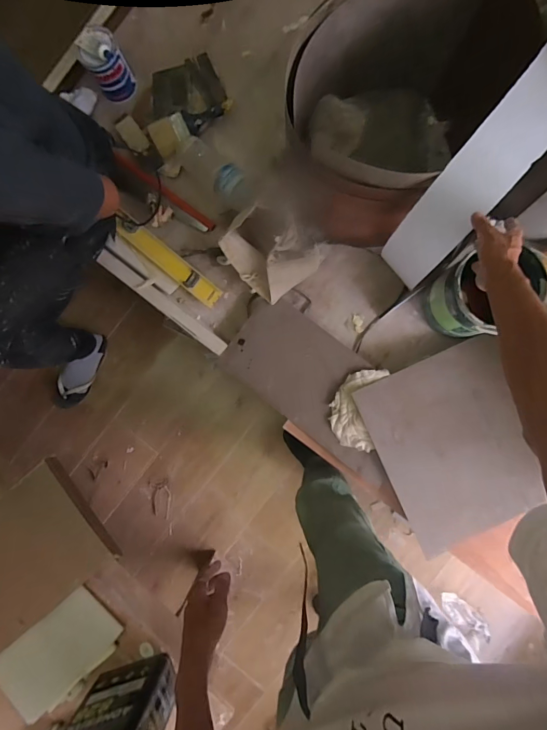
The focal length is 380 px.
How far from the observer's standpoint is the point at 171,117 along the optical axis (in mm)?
972

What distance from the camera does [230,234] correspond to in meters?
0.869

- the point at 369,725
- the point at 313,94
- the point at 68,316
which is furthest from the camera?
the point at 68,316

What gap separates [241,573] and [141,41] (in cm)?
167.0

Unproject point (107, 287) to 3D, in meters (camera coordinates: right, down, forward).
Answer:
(-0.571, -0.265, 1.305)

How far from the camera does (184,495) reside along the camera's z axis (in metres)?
1.369

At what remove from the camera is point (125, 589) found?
33.43 inches

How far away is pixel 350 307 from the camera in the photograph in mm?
1003

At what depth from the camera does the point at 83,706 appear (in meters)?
0.728

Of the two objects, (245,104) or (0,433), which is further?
(0,433)

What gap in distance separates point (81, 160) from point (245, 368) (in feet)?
1.812

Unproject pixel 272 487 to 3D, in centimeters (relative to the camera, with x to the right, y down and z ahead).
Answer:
(-0.5, 42.9, 132.6)

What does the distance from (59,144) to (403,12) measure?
0.768 metres

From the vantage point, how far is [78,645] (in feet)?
2.589

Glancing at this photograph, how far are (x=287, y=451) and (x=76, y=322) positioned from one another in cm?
86.6

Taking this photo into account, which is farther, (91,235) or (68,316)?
(68,316)

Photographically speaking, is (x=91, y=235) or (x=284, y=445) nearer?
(x=91, y=235)

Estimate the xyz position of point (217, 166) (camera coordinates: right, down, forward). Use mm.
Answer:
(-147, -523, 999)

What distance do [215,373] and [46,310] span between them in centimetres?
55.6

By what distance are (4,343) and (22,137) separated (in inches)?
22.29

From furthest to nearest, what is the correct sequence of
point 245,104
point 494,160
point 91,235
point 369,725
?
point 245,104, point 91,235, point 494,160, point 369,725

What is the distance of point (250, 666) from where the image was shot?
1.364m

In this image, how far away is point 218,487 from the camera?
136.1 centimetres
